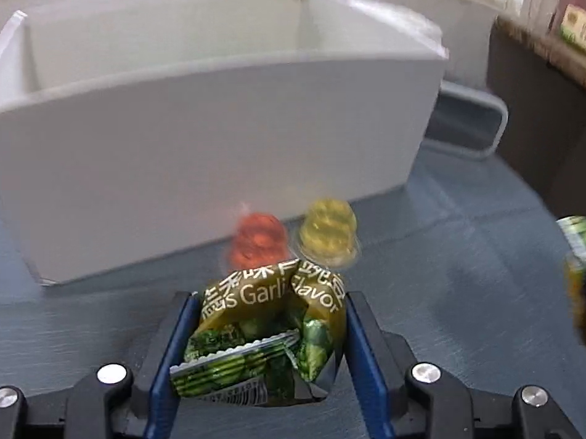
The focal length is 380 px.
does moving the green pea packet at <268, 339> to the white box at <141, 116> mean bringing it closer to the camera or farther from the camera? Farther
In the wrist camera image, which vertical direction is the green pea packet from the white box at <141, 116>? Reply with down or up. Down
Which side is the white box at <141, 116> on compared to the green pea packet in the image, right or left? Left
